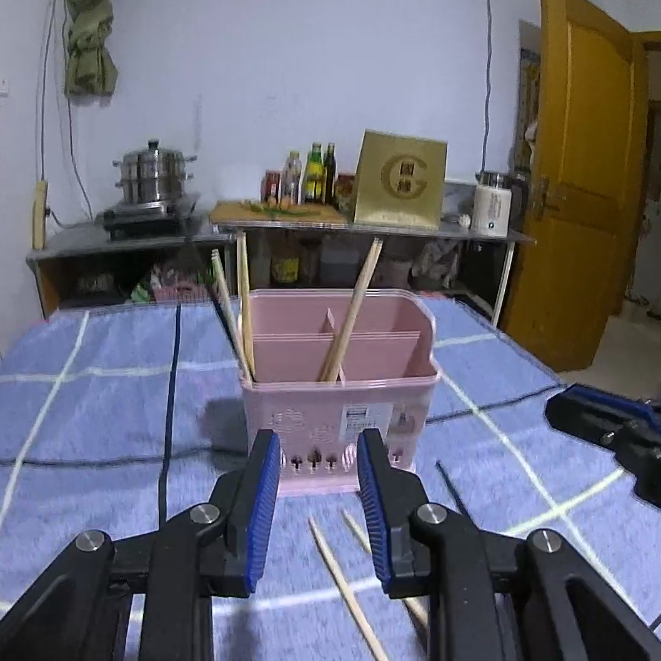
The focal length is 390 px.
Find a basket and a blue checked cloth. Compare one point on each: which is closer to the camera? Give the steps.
Basket: at (383, 390), depth ≈ 26.7 cm
Blue checked cloth: at (57, 455), depth ≈ 29.9 cm
Compare the depths: 26.7 < 29.9
Answer: basket
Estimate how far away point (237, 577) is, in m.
0.066
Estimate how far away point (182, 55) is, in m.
1.175
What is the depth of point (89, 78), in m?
1.049
